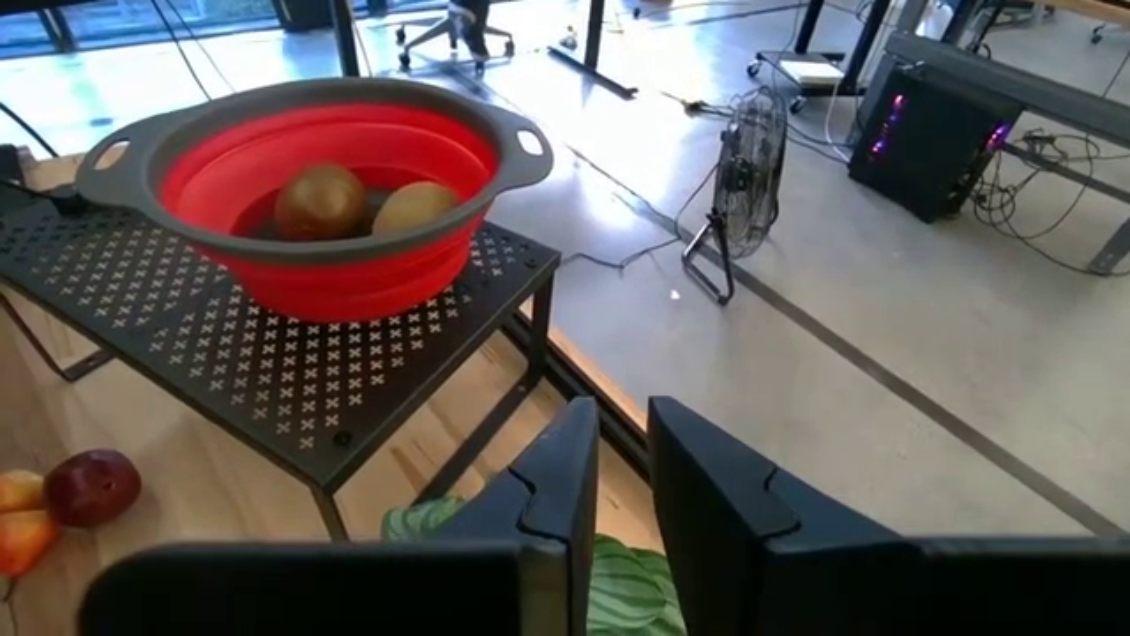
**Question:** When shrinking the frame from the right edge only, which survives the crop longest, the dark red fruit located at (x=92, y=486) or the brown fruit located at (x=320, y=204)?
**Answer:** the dark red fruit

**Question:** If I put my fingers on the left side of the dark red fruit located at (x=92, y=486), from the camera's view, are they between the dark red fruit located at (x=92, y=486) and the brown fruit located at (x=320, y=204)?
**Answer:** no

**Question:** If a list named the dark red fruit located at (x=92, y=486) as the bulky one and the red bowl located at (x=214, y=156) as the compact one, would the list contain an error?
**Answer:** yes

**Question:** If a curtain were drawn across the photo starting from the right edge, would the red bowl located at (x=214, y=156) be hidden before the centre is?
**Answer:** no

